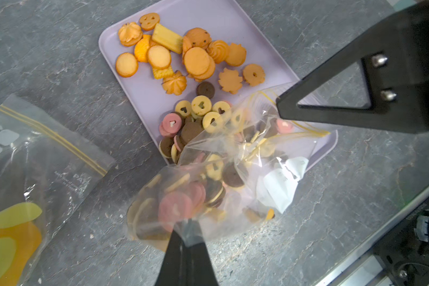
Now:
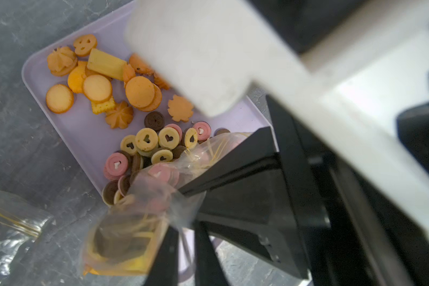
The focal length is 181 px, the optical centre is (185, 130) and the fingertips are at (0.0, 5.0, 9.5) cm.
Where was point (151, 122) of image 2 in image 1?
[203, 91]
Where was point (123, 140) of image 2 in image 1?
[177, 104]
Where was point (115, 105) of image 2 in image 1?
[173, 73]
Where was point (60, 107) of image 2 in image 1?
[127, 71]
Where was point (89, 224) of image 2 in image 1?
[145, 173]
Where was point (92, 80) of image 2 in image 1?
[156, 49]
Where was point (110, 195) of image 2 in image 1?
[166, 149]
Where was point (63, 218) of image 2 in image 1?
[124, 165]
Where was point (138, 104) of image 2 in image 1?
[195, 71]
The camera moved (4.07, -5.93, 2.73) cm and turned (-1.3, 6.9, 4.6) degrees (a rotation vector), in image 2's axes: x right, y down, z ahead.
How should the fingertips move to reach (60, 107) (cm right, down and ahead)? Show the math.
Match in image 1: (127, 71)
Lens distortion: small, but non-square pixels can throw off triangulation
Depth by eye ≈ 26.4 cm
Right of the camera ≈ -18.2 cm
Down from the camera ≈ -3.1 cm
Offset = (right, down, depth) − fingertips = (-18.2, -3.1, 26.4) − (0.0, 5.0, 9.5) = (-18.2, -8.1, 16.9) cm
Between the fingers? no
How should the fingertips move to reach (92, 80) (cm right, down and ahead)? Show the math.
Match in image 1: (156, 49)
Lens distortion: small, but non-square pixels can throw off triangulation
Depth by eye ≈ 26.6 cm
Right of the camera ≈ -13.6 cm
Down from the camera ≈ -6.8 cm
Offset = (right, down, depth) − fingertips = (-13.6, -6.8, 26.6) − (0.0, 5.0, 9.5) = (-13.6, -11.8, 17.1) cm
Between the fingers? no
